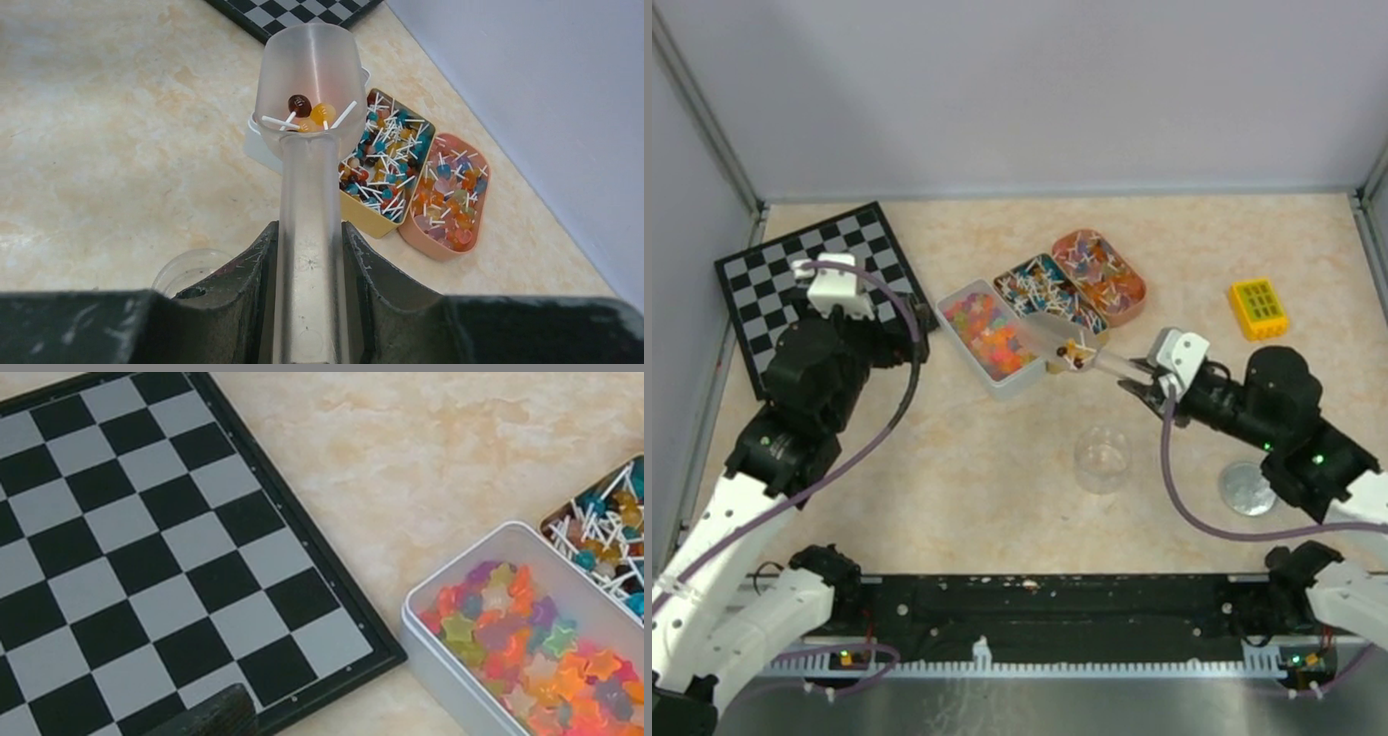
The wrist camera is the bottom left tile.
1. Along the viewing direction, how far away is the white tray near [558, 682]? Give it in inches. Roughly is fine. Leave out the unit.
16
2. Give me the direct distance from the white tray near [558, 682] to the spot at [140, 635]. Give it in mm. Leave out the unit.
249
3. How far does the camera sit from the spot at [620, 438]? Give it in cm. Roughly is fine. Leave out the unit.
54
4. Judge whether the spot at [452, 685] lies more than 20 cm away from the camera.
Yes.
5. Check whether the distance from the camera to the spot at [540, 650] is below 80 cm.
Yes.
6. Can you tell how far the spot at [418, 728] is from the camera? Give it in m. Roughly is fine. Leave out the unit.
0.42
